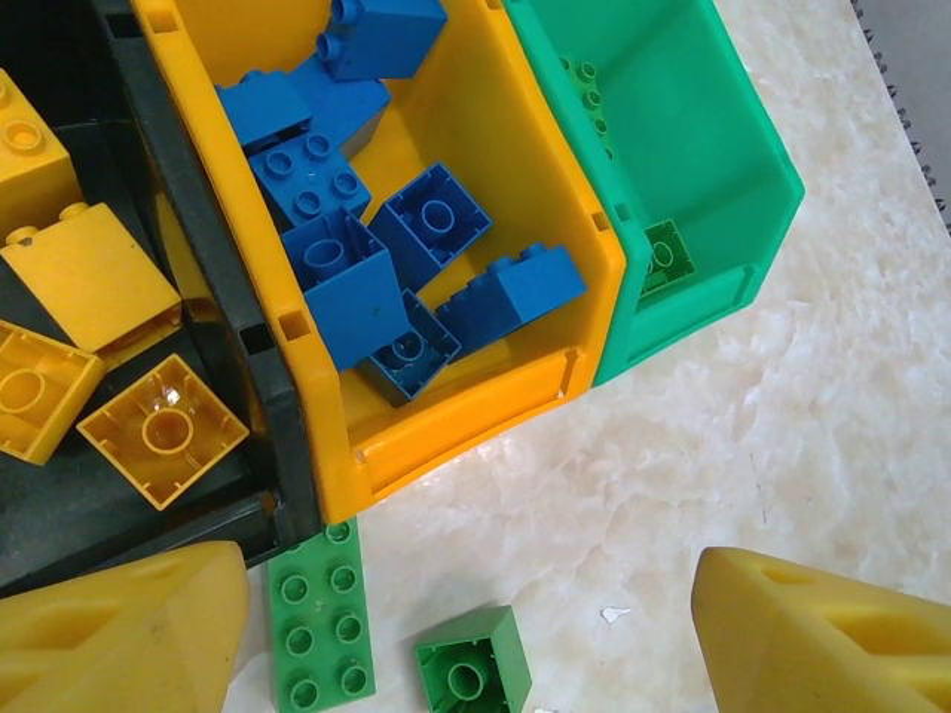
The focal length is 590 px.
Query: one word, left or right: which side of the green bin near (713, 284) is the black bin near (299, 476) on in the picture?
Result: left
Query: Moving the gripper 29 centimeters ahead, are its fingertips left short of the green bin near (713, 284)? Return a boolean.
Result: false
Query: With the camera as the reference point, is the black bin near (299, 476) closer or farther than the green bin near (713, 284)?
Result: closer
